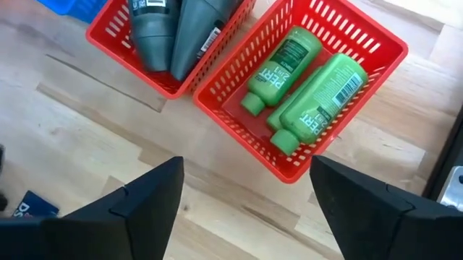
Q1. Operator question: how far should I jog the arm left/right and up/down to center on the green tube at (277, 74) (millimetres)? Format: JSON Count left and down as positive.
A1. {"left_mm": -36, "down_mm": -24}

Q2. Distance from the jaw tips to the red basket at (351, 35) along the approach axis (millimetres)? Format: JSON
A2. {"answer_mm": 145}

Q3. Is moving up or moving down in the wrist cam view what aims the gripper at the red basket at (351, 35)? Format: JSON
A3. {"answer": "up"}

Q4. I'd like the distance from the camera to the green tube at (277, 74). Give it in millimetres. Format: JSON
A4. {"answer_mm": 232}

